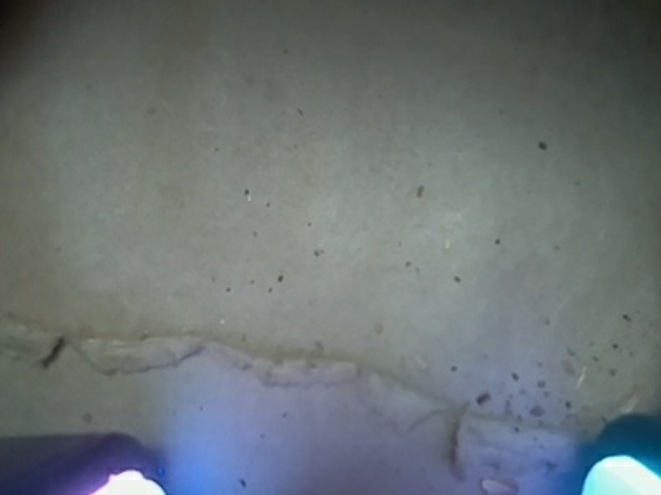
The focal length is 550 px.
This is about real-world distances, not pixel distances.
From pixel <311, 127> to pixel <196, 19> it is 27 mm.
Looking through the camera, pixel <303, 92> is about 95 mm away.
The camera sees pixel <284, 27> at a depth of 95 mm.
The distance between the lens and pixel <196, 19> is 96 mm.
